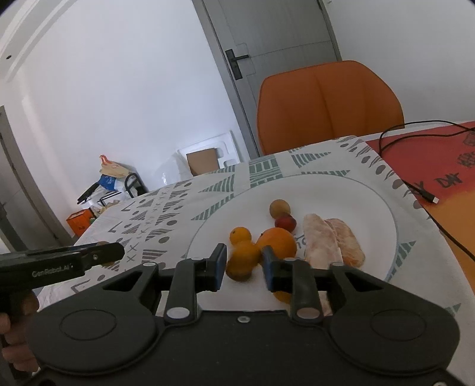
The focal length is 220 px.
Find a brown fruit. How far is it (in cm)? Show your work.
Location: (279, 208)
Endpoints: (269, 211), (289, 205)
Span in the image = √((289 - 269)² + (211 - 205)²) = 21 px
True span ≈ 2.5 cm
Distance = focal length × true span / span in the image = 220 × 2.5 / 21 = 26.2 cm
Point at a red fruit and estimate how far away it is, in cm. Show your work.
Location: (291, 223)
Endpoints: (277, 219), (296, 226)
Span in the image = √((296 - 277)² + (226 - 219)²) = 20 px
True span ≈ 2.2 cm
Distance = focal length × true span / span in the image = 220 × 2.2 / 20 = 24.2 cm
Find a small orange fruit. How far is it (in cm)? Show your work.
Location: (240, 233)
Endpoints: (229, 238), (250, 232)
Span in the image = √((250 - 229)² + (238 - 232)²) = 22 px
True span ≈ 2.4 cm
Distance = focal length × true span / span in the image = 220 × 2.4 / 22 = 24.0 cm
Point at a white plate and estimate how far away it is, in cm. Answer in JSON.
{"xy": [327, 196], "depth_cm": 25.1}
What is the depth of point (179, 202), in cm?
41.5
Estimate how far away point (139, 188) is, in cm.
184.8
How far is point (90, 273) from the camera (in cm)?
30.9
